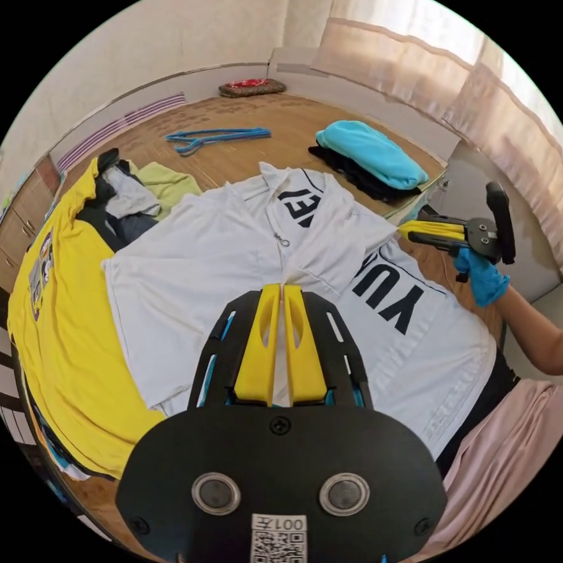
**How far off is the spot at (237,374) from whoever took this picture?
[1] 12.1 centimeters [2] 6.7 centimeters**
[2] 6.7 centimeters

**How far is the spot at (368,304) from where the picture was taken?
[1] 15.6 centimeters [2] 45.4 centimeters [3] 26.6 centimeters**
[3] 26.6 centimeters

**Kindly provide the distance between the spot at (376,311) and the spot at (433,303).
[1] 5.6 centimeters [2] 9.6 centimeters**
[2] 9.6 centimeters

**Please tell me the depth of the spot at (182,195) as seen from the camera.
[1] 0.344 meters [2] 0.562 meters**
[1] 0.344 meters

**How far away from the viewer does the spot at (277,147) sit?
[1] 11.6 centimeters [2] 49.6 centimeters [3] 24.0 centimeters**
[2] 49.6 centimeters

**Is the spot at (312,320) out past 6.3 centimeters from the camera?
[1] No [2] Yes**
[2] Yes

